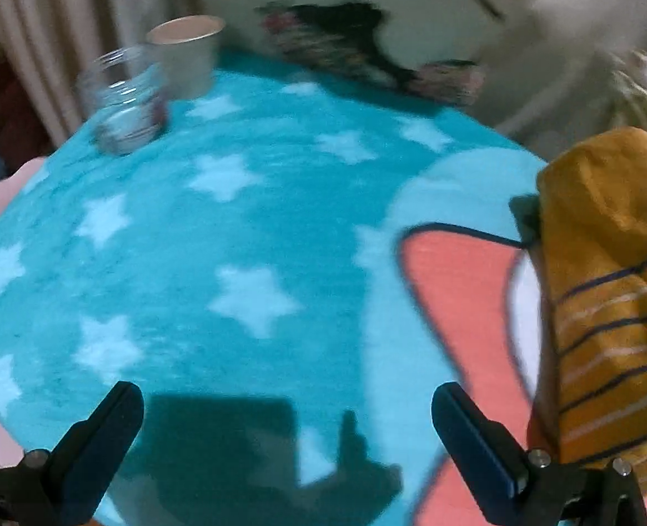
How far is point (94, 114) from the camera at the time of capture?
0.236 metres

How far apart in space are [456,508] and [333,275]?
0.188 m

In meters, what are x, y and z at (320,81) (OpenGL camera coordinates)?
(0.001, 0.212, -0.359)

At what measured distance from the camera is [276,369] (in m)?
0.207

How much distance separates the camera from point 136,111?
25.2 cm

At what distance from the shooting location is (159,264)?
0.762 ft

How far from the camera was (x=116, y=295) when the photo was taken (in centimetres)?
21.6

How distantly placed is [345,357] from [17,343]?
10.13 inches

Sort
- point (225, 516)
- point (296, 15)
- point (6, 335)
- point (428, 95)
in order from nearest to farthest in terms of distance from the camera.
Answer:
1. point (225, 516)
2. point (6, 335)
3. point (296, 15)
4. point (428, 95)

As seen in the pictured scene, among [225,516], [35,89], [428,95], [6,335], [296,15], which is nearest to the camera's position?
[225,516]

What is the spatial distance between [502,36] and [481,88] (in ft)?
0.298

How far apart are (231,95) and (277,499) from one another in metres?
0.381

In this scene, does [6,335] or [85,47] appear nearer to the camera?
[6,335]

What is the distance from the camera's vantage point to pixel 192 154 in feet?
0.943

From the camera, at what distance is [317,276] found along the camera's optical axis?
0.794 ft

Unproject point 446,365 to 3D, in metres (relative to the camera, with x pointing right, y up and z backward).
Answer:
(0.087, -0.070, -0.220)

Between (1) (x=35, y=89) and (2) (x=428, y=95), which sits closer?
(2) (x=428, y=95)

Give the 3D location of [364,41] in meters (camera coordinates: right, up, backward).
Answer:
(0.046, 0.224, -0.292)

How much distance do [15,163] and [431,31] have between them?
128.1cm

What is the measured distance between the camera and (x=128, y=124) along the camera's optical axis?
0.256 m

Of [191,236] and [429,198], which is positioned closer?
[191,236]

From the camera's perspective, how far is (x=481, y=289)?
0.830 feet

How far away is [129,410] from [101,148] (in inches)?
11.64
